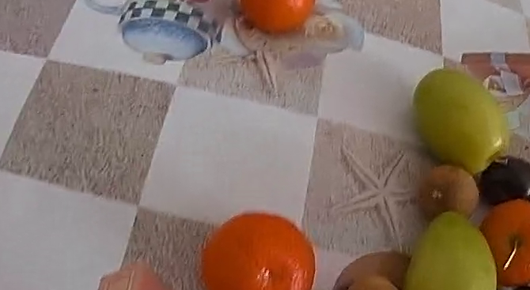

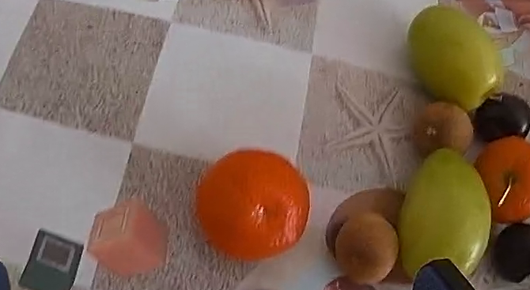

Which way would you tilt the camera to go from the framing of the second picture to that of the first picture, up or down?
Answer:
up
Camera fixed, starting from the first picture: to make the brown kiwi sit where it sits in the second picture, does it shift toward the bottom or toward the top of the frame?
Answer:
toward the top
